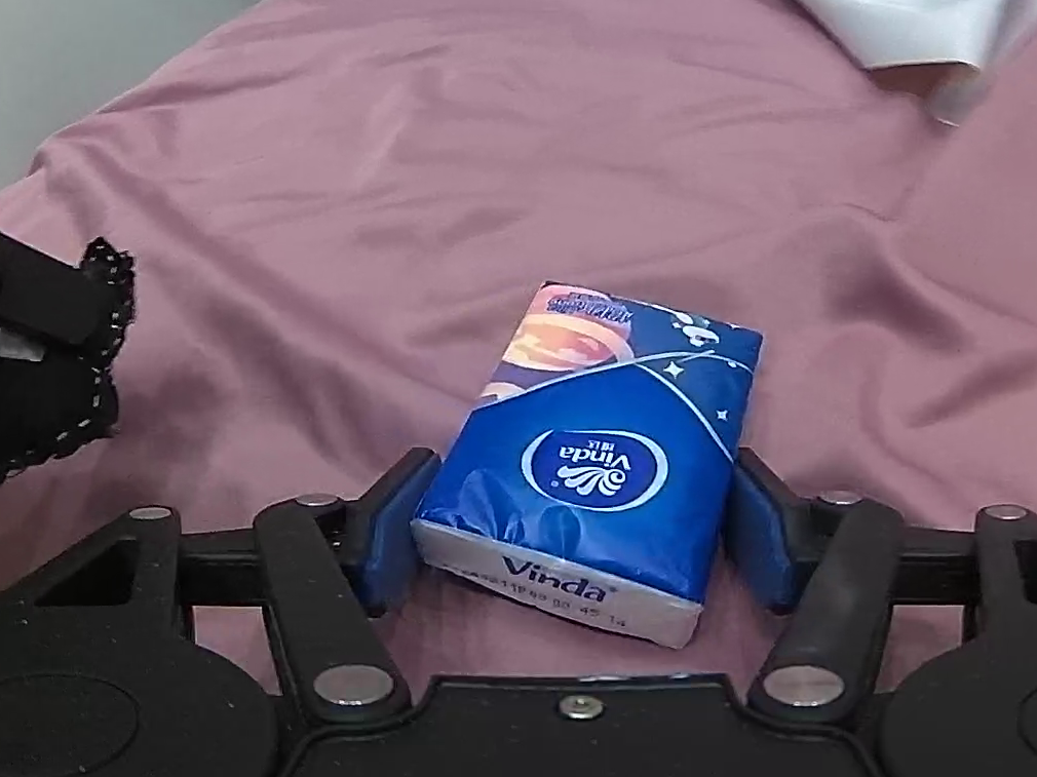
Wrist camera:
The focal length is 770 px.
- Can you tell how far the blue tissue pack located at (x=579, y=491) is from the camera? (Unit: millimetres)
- 114 mm
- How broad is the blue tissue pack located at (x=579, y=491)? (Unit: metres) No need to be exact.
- 0.04 m
